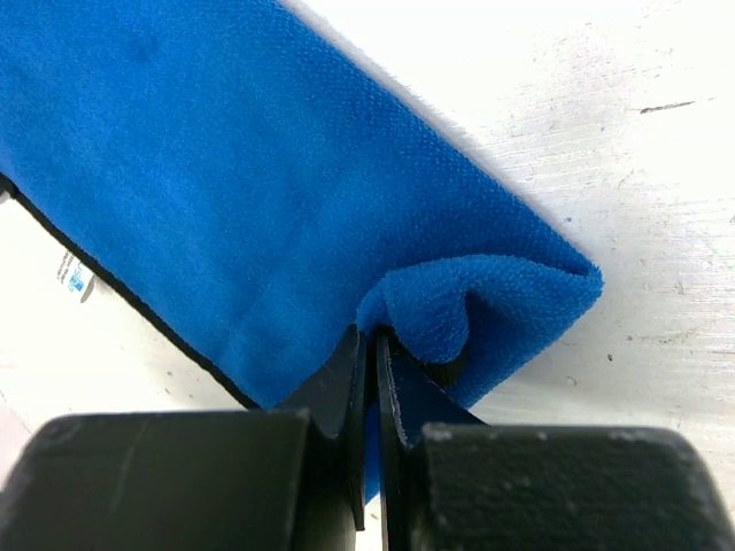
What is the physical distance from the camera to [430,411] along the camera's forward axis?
0.08 m

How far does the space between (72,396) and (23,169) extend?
0.524 ft

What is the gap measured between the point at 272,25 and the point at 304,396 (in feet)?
0.33

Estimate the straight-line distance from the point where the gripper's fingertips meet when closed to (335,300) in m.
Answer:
0.02

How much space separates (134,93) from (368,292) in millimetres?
106

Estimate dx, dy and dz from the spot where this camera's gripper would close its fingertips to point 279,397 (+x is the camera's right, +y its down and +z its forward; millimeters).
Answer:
(-39, 30, 39)

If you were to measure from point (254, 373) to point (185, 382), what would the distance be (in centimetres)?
5.9

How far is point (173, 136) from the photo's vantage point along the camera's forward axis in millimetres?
154

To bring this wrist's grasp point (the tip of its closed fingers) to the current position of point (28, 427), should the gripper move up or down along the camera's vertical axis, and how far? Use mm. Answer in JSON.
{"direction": "down", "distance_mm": 97}

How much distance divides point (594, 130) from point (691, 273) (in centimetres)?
4.2

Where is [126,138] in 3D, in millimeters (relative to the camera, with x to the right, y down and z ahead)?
(-92, -53, 165)

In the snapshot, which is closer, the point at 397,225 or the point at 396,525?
the point at 396,525

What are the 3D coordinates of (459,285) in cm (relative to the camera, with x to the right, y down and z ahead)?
(2.1, 0.1, 11.4)

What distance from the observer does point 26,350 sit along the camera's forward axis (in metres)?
0.29

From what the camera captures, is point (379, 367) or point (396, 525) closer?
point (396, 525)

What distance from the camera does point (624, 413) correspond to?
0.431 feet

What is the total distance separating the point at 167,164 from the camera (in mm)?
161

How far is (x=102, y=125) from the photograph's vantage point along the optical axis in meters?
0.17

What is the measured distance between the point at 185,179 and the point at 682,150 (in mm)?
148

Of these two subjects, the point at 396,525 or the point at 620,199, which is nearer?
the point at 396,525

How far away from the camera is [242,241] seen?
0.522ft

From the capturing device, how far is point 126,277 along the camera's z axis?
0.20 metres

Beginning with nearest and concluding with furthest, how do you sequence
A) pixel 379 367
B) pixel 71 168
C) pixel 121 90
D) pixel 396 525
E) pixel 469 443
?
pixel 469 443
pixel 396 525
pixel 379 367
pixel 121 90
pixel 71 168

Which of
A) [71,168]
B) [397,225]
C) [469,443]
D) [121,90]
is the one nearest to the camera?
[469,443]

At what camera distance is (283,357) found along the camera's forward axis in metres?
0.18

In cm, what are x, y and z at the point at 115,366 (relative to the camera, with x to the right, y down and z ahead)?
(-14.5, 4.7, 24.9)

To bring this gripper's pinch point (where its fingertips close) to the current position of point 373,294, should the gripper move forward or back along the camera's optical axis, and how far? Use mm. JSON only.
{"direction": "back", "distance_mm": 19}
